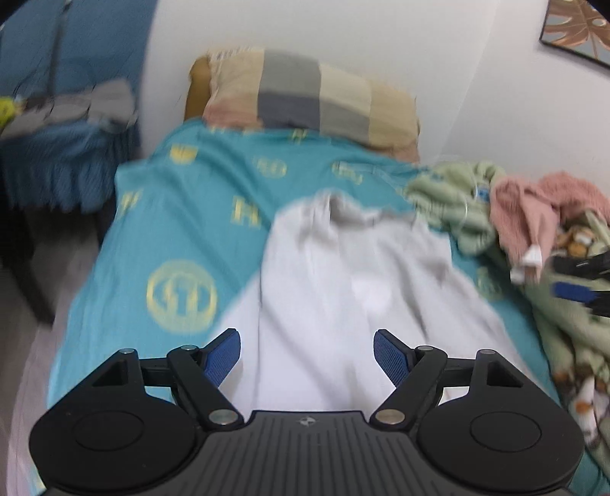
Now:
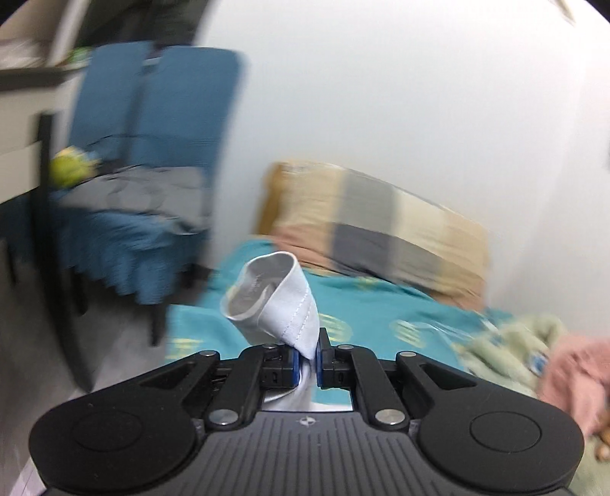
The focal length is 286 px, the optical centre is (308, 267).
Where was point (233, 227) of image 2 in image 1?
[162, 128]
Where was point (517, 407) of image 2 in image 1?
on the gripper
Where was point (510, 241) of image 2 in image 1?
[439, 112]
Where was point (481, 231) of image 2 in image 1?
[407, 97]
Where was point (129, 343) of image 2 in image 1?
[81, 264]
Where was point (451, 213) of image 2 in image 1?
[375, 80]
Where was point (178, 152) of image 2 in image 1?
[102, 70]
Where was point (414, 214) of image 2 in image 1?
[337, 80]
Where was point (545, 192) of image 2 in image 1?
[472, 70]
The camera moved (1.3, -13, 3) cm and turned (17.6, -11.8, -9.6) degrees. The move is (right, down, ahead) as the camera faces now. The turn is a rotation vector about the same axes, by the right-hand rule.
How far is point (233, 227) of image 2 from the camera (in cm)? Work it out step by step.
Same point in image 1: (162, 128)
Lens distortion: too large to triangulate
Depth ≈ 105.0 cm
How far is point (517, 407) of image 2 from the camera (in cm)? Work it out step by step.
Same point in image 1: it moves with the camera, so can't triangulate
Depth ≈ 5.2 cm
